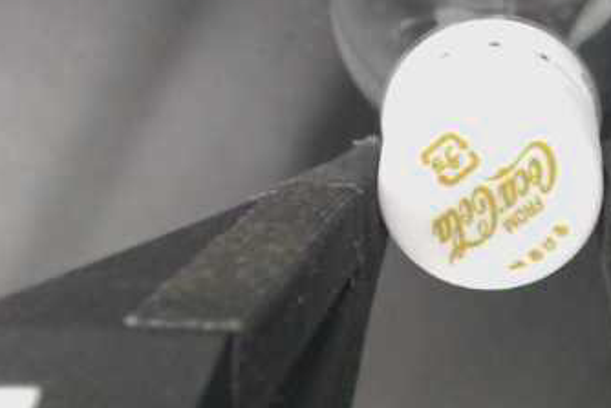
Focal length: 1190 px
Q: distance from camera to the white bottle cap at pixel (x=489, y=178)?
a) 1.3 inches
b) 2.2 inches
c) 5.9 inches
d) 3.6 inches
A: c
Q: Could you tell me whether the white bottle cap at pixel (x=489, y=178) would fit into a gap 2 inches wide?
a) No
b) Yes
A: b
